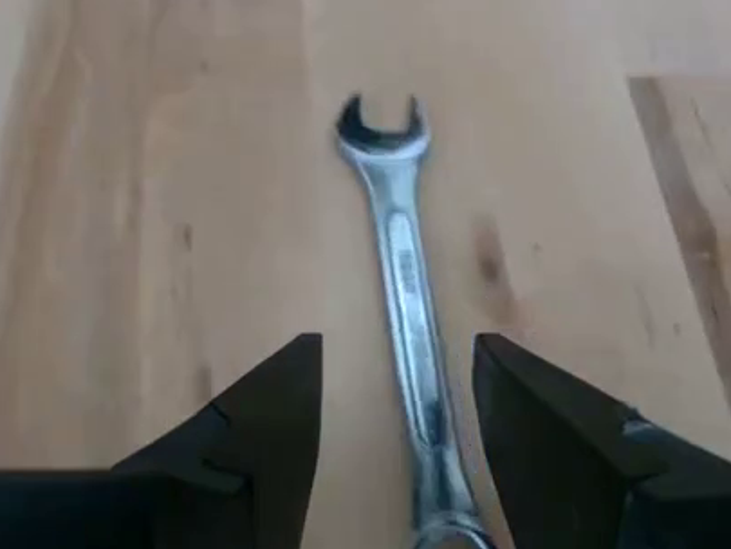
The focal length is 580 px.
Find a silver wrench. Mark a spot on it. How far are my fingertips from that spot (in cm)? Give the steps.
Where the fingertips would meet: pixel (402, 353), depth ≈ 10.9 cm
Silver wrench: pixel (383, 152), depth ≈ 15.0 cm
Forward = object depth - fingertip depth = 15.0 - 10.9 = 4.1 cm
Right of the fingertips ≈ -0.1 cm
Down from the fingertips ≈ -4.4 cm
Distance = √(forward² + right² + down²) = √(4.1² + (-0.1)² + (-4.4)²) = 6.0 cm
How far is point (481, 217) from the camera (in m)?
0.150
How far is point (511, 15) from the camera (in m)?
0.175
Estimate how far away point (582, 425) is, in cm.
6.9
